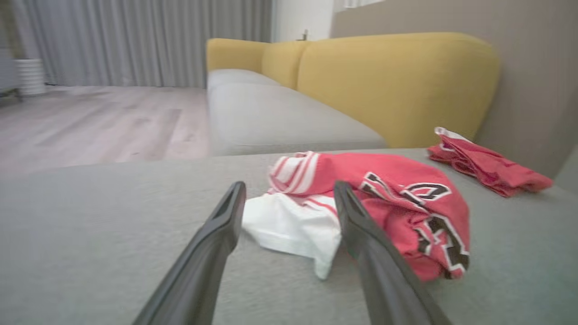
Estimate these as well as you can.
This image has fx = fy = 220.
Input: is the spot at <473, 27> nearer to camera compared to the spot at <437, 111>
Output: no
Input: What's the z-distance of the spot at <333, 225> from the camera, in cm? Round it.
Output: 19
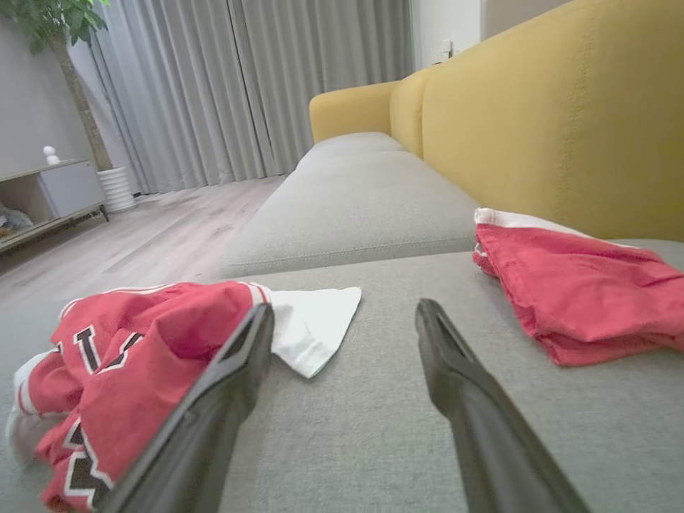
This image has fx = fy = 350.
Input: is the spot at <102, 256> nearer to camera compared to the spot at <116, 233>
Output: yes
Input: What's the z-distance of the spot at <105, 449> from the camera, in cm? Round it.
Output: 16
